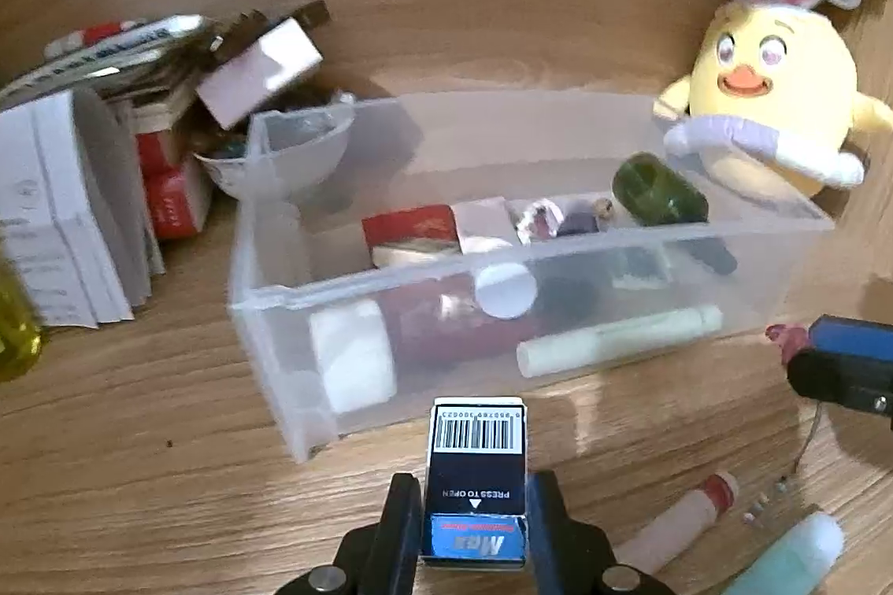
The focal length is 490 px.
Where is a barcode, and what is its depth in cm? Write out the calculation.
Location: (465, 430)
Edge pixels: (435, 430), (521, 430)
Size in pixels = 521 - 435 = 86 px
True size ~ 2.4 cm
Distance from the camera = focal length * true size / size in pixels = 490 * 2.4 / 86 = 13.7 cm
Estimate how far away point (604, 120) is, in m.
0.278
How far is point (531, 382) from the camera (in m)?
0.196
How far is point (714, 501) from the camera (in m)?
0.154
